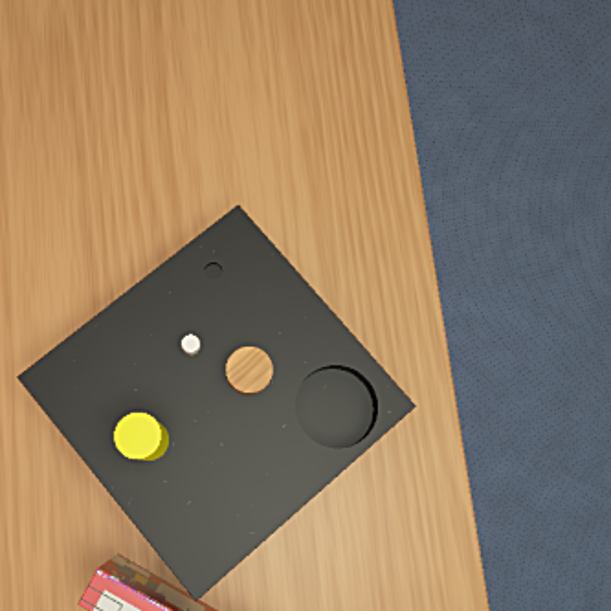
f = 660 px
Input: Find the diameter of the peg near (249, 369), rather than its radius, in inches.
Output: 1
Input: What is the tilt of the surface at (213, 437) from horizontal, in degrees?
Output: 0
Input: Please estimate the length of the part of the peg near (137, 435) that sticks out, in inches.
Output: 2
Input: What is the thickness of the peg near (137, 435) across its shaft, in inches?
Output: 1
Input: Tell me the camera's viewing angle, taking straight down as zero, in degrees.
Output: 16
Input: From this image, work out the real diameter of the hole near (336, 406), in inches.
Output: 2
